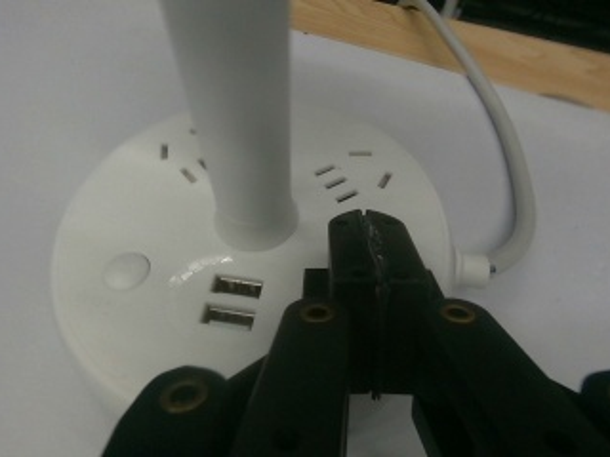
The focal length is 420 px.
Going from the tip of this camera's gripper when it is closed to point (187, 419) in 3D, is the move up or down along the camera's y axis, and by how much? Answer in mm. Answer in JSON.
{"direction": "down", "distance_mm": 18}

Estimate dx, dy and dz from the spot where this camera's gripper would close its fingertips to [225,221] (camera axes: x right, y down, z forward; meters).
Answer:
(-0.035, -0.008, 0.001)

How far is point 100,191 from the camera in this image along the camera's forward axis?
13.0 cm

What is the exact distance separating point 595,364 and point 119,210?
0.16 m

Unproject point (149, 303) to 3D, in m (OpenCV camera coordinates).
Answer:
(-0.040, 0.019, 0.108)

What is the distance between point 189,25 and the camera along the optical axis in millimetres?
68

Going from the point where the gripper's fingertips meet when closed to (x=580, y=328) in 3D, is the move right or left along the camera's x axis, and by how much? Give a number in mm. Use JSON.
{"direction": "right", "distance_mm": 79}

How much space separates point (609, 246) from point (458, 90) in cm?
10.3

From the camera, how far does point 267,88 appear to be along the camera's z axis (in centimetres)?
8.0

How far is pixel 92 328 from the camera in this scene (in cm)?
10.4

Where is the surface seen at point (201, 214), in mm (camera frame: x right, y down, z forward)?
(-30, -4, 124)

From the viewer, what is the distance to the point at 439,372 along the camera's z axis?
64 mm

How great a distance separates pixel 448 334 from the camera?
6.5 cm

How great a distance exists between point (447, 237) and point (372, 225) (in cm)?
3.8

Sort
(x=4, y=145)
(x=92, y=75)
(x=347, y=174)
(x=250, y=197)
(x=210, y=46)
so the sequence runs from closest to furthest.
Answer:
(x=210, y=46) < (x=250, y=197) < (x=347, y=174) < (x=4, y=145) < (x=92, y=75)

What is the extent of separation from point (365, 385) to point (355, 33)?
26.0 cm

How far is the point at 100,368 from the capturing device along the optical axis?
99 mm

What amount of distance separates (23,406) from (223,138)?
100 mm

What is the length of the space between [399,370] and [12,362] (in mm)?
119

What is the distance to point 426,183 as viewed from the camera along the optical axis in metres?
0.13

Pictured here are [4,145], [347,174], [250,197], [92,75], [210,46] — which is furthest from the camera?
[92,75]

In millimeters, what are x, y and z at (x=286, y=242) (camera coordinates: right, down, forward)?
(-5, 4, 117)

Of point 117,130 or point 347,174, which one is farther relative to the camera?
point 117,130

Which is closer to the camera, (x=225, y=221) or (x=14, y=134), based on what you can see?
(x=225, y=221)

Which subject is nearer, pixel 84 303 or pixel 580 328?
pixel 84 303

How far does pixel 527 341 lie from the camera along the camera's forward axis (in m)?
0.13

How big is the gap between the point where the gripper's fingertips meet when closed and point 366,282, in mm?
38
